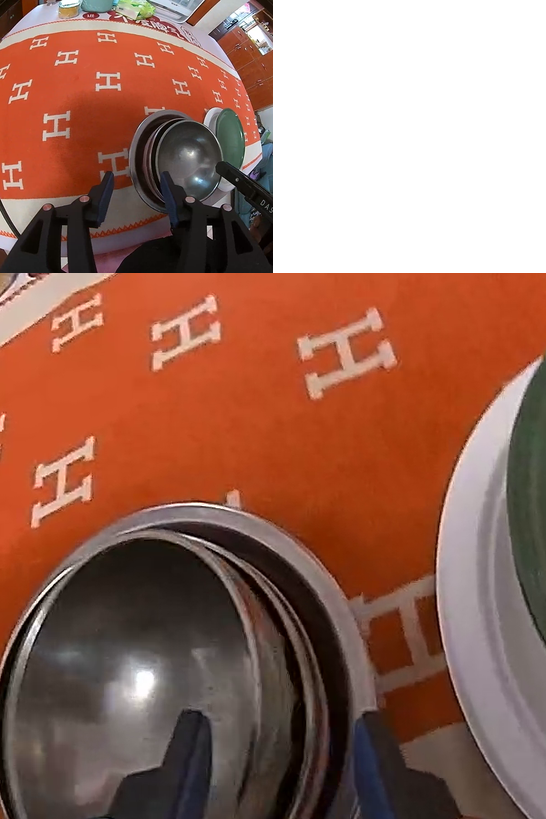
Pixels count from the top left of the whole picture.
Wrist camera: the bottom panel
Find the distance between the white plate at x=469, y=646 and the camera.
174 millimeters
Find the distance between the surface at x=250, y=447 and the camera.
264 millimeters
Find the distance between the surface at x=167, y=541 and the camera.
159 millimeters
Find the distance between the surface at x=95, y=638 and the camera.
180 millimeters
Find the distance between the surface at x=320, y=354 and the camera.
272 millimeters
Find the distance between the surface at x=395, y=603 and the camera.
208 millimeters
